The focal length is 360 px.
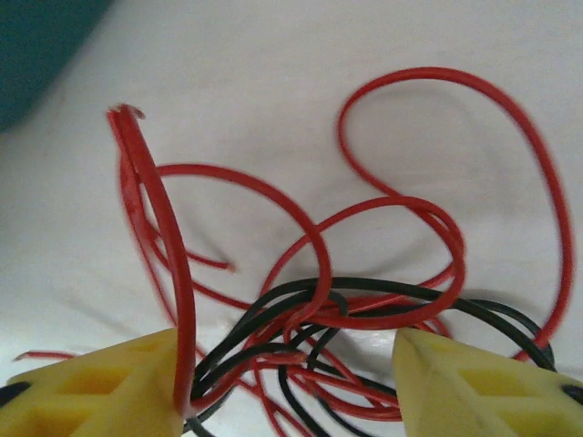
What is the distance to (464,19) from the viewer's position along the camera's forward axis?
11.2 cm

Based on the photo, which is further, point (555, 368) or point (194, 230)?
point (194, 230)

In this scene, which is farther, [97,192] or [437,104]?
[97,192]

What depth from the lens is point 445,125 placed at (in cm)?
12.1

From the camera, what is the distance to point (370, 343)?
0.148 metres

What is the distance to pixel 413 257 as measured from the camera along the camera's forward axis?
0.135 meters

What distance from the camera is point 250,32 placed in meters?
0.131

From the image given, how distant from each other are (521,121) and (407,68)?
4.0 centimetres

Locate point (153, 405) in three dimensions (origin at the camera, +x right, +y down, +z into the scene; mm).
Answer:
(-27, 37, 70)

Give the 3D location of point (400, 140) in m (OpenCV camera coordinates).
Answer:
(0.039, -0.027, 0.126)

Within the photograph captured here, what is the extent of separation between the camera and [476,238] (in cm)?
12.7

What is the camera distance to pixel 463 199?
125mm

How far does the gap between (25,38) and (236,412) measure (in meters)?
0.180

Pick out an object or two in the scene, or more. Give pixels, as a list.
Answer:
- cables (305,314)

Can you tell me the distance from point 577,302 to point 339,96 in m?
0.110

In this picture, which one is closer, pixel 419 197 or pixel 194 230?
pixel 419 197

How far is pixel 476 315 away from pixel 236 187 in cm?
10.2

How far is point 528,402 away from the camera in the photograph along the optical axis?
0.059m
